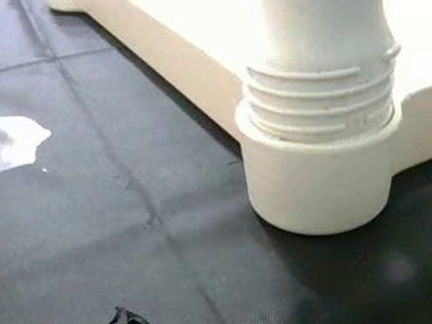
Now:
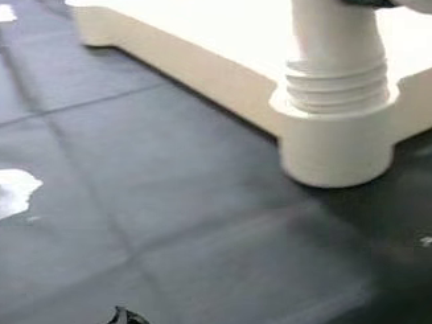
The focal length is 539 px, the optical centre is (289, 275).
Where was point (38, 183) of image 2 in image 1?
[48, 133]
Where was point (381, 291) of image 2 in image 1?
[421, 270]
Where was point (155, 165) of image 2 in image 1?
[174, 121]
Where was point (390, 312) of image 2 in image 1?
[431, 293]
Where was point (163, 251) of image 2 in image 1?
[184, 214]
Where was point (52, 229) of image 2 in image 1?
[63, 183]
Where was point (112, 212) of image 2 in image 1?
[129, 168]
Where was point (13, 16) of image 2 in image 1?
out of view
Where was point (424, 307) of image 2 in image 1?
out of view
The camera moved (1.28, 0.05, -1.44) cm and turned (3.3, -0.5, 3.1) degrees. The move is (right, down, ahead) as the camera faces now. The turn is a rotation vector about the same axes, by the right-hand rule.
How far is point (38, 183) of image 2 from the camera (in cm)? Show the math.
Same point in image 1: (48, 133)
Lens distortion: small
Without the rotation = (48, 133) rotated by (-3.3, 0.5, -3.1) degrees = (50, 179)
Disparity in x = 50 - 38 = 12 px
Pixels from centre = 50 - 289 = -239 px
Depth = (focal length * move right - pixels from centre * move ahead) / disparity = (539 * 1.28 - (-239) * (-1.44)) / 12 = (689.92 - 344.16) / 12 = 345.76 / 12 = 28.8 cm
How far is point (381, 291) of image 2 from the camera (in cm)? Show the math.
Same point in image 1: (421, 270)
Lens distortion: small
Without the rotation = (421, 270) rotated by (-3.3, 0.5, -3.1) degrees = (426, 294)
Disparity in x = 426 - 381 = 45 px
Pixels from centre = 426 - 289 = 137 px
Depth = (focal length * move right - pixels from centre * move ahead) / disparity = (539 * 1.28 - 137 * (-1.44)) / 45 = (689.92 - (-197.28)) / 45 = 887.2 / 45 = 19.7 cm
